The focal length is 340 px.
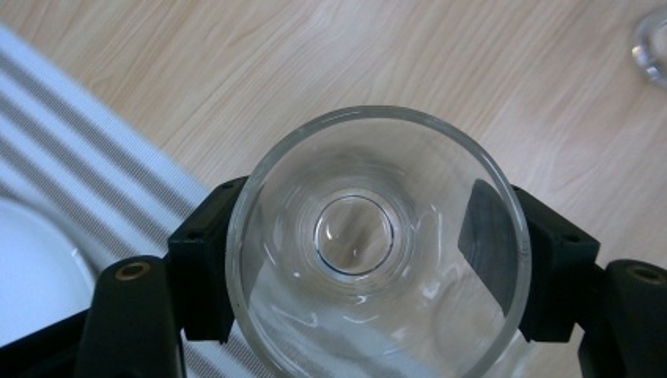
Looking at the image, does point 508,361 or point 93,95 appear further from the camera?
point 93,95

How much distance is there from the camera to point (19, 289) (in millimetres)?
219

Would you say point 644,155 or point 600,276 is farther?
point 644,155

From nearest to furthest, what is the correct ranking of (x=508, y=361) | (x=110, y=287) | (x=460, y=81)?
(x=110, y=287)
(x=508, y=361)
(x=460, y=81)

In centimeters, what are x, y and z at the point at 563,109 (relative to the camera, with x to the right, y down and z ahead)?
(14.7, -5.0, 21.4)

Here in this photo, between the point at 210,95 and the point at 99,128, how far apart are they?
8.0cm

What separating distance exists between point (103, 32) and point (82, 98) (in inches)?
1.98

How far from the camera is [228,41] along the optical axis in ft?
0.769

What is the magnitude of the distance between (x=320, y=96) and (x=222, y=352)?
0.567 ft

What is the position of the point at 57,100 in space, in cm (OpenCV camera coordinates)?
(-19.3, -6.2, 23.8)

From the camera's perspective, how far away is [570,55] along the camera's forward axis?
8.58 inches

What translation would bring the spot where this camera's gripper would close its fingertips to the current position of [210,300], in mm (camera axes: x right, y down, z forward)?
(-38, 18, -37)

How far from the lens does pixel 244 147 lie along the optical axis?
0.224m

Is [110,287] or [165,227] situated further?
[165,227]

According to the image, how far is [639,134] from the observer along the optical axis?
0.686 feet

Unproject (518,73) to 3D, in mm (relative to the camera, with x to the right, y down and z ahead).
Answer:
(121, -74, 219)

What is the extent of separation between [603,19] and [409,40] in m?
0.125

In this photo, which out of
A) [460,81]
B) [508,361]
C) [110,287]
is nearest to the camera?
[110,287]

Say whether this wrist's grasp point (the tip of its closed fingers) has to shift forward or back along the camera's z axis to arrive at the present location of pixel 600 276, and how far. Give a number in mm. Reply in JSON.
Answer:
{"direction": "back", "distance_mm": 43}

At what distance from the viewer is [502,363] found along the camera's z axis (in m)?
0.198

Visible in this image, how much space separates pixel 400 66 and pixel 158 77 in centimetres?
16.6

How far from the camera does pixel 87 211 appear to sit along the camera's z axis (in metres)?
0.226

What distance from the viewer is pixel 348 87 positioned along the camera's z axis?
224mm

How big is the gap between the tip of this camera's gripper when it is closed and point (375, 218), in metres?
0.076

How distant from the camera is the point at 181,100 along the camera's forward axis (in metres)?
0.232

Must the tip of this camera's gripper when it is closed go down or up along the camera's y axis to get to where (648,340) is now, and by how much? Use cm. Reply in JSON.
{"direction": "down", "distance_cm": 1.7}
